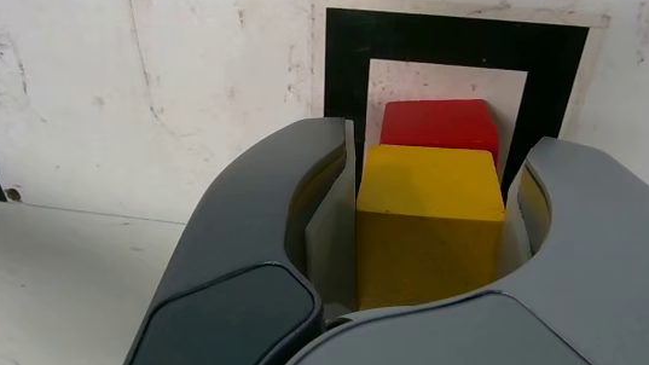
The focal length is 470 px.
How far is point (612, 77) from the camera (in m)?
0.17
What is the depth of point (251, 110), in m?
0.20
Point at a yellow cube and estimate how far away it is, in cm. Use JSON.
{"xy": [410, 233], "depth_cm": 11.6}
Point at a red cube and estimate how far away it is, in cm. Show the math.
Position in the image: (412, 122)
Edges: (385, 113), (497, 133)
Size in the image = sqrt((497 - 385)^2 + (133 - 113)^2) = 114 px
True size: about 4.2 cm
Distance from the camera = focal length * true size / size in the image = 470 * 4.2 / 114 = 17.3 cm
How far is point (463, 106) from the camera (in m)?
0.18
